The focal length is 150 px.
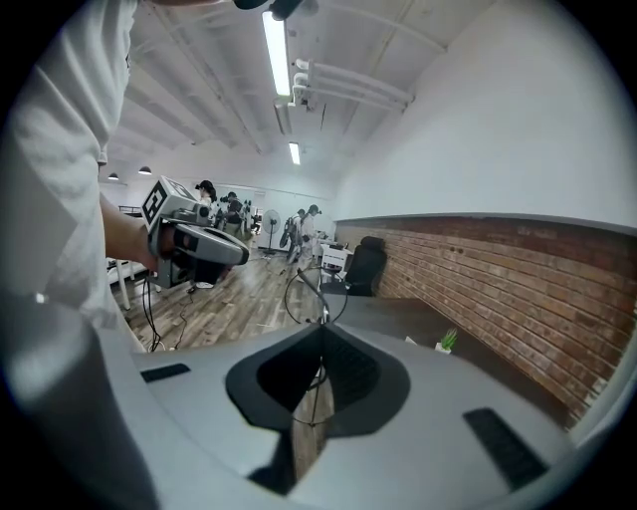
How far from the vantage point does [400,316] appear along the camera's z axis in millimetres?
784

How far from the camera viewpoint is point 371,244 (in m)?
1.938

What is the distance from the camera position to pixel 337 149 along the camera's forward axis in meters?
3.409

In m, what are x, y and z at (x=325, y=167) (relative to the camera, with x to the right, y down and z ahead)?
(0.144, -2.657, 4.535)

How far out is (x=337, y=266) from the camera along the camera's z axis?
2.394 m

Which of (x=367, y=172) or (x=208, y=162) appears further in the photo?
(x=208, y=162)

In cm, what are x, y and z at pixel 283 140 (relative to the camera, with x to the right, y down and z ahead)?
(-112.9, -318.7, 377.6)

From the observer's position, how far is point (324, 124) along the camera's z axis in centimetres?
248.3

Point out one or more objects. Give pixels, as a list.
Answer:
- round lens [317,294]

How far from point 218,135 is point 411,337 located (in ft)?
19.388

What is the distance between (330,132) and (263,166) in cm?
263.8

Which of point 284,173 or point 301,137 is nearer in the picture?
point 301,137

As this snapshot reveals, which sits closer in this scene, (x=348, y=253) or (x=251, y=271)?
(x=348, y=253)

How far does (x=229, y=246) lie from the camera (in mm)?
174

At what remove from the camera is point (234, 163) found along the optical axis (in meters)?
4.187

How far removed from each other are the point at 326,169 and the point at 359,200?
2.579 metres

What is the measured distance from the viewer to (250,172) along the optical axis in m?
4.362

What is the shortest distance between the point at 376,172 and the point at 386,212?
0.826 metres
